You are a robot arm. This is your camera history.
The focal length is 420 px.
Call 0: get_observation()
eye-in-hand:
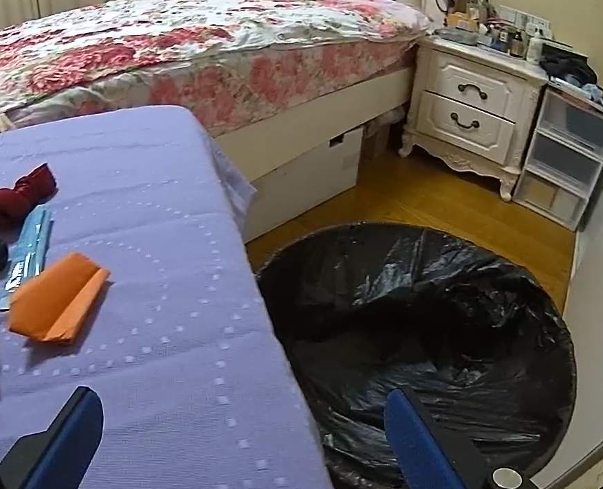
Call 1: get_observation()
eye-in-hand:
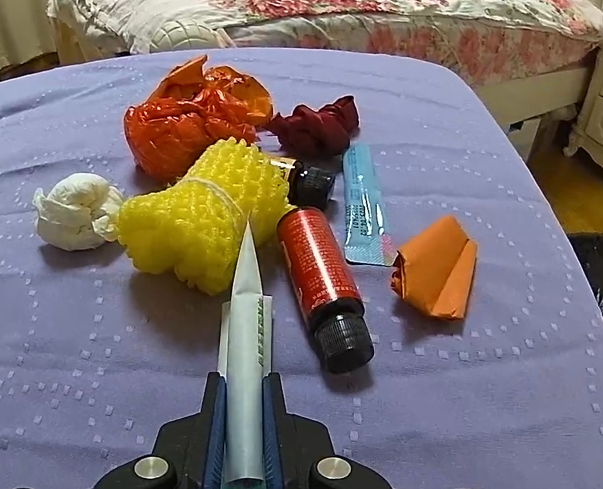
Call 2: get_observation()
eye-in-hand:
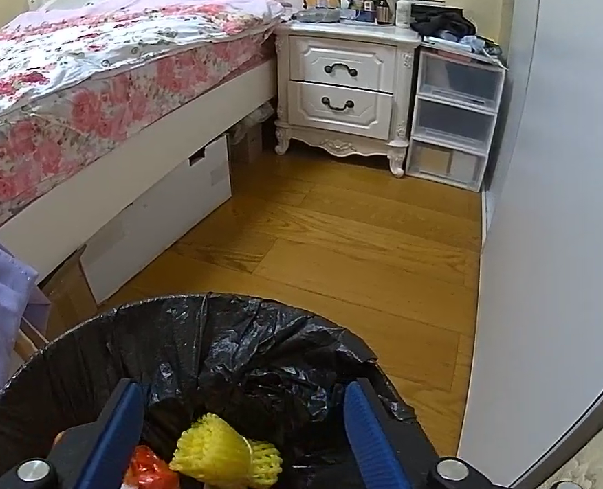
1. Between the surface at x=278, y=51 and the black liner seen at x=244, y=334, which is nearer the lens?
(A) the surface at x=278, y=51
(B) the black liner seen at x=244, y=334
B
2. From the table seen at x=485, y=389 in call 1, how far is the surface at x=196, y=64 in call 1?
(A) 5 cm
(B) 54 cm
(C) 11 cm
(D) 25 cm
D
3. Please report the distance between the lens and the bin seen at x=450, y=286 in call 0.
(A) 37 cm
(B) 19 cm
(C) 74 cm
A
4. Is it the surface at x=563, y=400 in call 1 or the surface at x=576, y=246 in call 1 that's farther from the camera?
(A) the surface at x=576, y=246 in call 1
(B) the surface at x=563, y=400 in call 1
A
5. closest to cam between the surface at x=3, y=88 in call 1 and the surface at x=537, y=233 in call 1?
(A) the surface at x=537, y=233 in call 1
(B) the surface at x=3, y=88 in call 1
A
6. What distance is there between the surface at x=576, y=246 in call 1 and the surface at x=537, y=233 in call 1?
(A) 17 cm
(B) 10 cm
A
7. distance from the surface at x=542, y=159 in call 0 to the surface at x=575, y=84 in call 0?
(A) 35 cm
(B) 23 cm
A
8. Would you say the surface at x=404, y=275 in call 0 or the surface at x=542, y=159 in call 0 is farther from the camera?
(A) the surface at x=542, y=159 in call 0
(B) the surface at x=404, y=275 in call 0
A
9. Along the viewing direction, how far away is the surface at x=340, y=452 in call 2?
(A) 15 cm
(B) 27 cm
B
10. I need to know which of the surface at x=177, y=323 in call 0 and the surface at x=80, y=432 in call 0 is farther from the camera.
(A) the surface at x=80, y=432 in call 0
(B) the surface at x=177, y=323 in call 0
B
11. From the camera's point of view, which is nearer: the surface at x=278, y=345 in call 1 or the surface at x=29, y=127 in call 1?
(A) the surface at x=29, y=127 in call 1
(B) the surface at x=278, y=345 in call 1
B
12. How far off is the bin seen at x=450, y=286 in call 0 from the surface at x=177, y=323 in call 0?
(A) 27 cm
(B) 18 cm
A
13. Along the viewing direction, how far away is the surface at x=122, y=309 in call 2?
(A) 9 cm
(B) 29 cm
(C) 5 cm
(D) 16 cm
B
